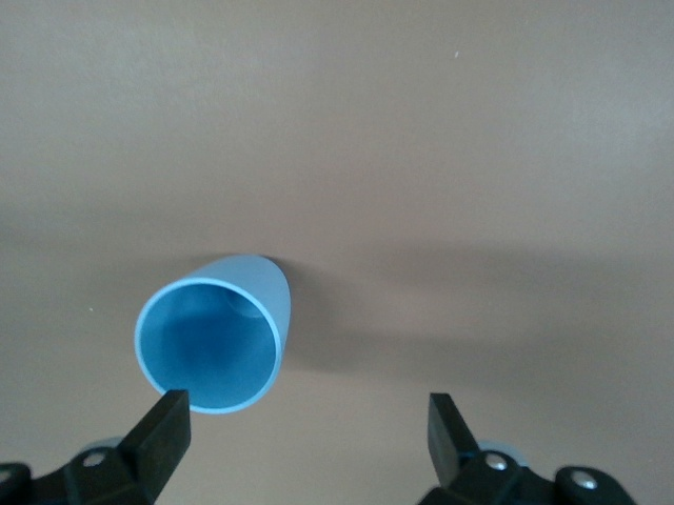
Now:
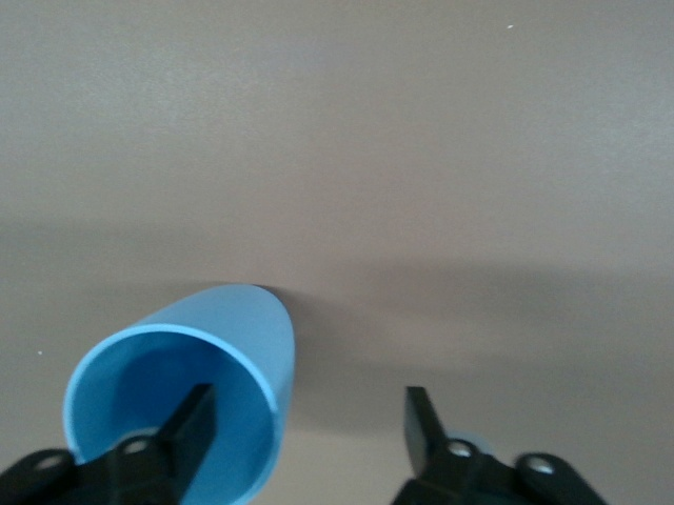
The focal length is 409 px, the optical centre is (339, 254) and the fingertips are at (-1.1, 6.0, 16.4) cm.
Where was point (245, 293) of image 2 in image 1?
[254, 261]
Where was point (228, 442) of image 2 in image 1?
[241, 369]
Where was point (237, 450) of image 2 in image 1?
[248, 373]
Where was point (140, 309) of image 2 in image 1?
[169, 274]
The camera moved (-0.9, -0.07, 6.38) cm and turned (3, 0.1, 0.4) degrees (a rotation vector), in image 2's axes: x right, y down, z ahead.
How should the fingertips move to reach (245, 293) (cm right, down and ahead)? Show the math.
In image 1: (254, 261)
Lens distortion: small
Without the rotation = (254, 261) rotated by (-3, -0.1, -0.4) degrees = (253, 283)
Parallax in y = 283 − 293 = -10 px
Pixels from centre = 283 − 254 = 29 px
Depth = (focal length × move down − pixels from centre × move ahead) ÷ parallax = (409 × (-0.07) − 29 × 6.38) ÷ (-10) = (-28.63 − 185.02) ÷ (-10) = -213.65 ÷ (-10) = 21.4 cm
Right of the camera = (x − centre x) × depth ÷ focal length = (245 − 339) × 21.4 ÷ 409 = -4.9 cm
Down from the camera = (y − centre y) × depth ÷ focal length = (293 − 254) × 21.4 ÷ 409 = 2.0 cm
From the fingertips = (right, down, depth) − fingertips = (-4.9, 2.0, 21.4) − (-1.1, 6.0, 16.4) = (-3.8, -4.0, 5.0) cm
Between the fingers? no
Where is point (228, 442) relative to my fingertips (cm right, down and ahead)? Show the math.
In image 1: (241, 369)
Lens distortion: small
Without the rotation = (241, 369) rotated by (-3, -0.1, -0.4) degrees = (240, 393)
Parallax in y = 393 − 442 = -49 px
Pixels from centre = 393 − 254 = 139 px
Depth = (focal length × move down − pixels from centre × move ahead) ÷ parallax = (409 × (-0.07) − 139 × 6.38) ÷ (-49) = (-28.63 − 886.82) ÷ (-49) = -915.45 ÷ (-49) = 18.7 cm
Right of the camera ≈ -5.2 cm
Down from the camera ≈ 8.7 cm
From the fingertips = (right, down, depth) − fingertips = (-5.2, 8.7, 18.7) − (-1.1, 6.0, 16.4) = (-4.1, 2.7, 2.3) cm
Between the fingers? no
